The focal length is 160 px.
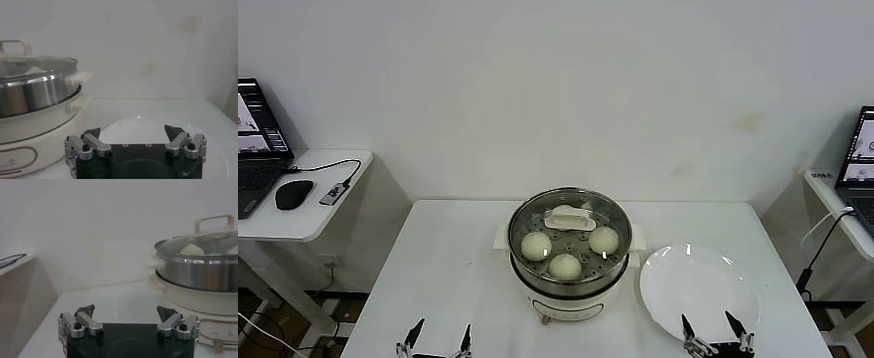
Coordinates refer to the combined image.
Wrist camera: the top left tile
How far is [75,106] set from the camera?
14.74 inches

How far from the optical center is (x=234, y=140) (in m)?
0.437

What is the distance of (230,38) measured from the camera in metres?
0.621

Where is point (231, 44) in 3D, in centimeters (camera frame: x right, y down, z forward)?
(45.9, -18.3, 62.9)

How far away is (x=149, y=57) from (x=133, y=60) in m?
0.067

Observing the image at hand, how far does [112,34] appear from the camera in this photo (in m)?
0.660

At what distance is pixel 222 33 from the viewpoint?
0.619 meters

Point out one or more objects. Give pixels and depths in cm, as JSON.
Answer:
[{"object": "steamer", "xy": [23, 102], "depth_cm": 30.4}, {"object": "plate", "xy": [139, 127], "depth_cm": 51.0}]

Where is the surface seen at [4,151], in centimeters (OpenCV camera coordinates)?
(-22.6, 12.1, 31.9)

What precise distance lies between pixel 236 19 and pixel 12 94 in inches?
30.14

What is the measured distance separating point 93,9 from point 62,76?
402mm

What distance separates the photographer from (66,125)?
0.390 m

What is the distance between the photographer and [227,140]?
0.439 metres

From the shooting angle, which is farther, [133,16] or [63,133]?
[133,16]

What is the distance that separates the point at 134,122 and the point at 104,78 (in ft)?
0.923

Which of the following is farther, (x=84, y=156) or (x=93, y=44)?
(x=93, y=44)

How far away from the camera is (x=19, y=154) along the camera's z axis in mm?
332

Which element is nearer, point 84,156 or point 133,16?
point 84,156
